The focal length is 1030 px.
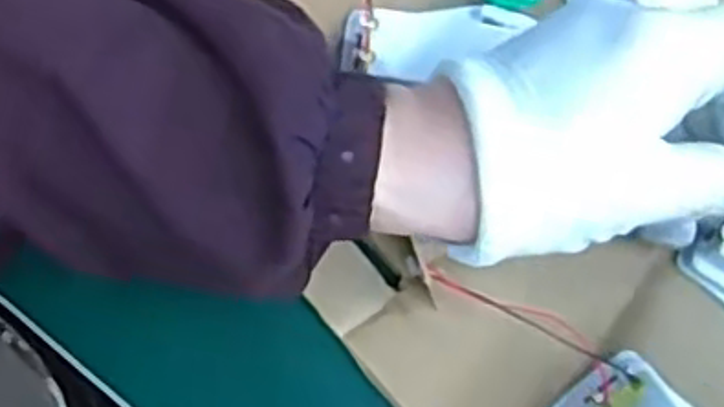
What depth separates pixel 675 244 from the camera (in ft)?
1.148

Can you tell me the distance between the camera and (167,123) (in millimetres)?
282

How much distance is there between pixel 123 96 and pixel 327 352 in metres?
0.116

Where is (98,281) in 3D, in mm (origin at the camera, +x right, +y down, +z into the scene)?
(-88, 26, 340)

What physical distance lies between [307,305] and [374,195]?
0.227ft

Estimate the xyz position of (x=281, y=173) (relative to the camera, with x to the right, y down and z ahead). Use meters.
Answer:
(-0.022, -0.008, 0.281)

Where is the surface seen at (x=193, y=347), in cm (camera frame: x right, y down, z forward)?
(-5.6, 4.8, 34.3)

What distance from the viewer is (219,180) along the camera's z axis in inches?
11.13

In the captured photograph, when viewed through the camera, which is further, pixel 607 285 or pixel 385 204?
pixel 607 285

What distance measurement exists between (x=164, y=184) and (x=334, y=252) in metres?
0.084

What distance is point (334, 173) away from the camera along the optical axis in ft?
0.955

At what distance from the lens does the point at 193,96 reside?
28.5cm

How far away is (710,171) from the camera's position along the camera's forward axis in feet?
1.037

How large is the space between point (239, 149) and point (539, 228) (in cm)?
9.0

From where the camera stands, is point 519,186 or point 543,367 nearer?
point 519,186

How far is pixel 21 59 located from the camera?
0.277m

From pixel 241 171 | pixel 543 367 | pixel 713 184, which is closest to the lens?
pixel 241 171

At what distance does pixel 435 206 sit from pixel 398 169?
0.016 m

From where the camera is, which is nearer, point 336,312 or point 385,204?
point 385,204

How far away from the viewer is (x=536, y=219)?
30.2 cm

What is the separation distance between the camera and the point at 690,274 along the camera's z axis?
14.16 inches

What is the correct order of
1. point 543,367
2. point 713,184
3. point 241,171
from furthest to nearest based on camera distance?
point 543,367 → point 713,184 → point 241,171

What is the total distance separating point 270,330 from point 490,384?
0.074 meters
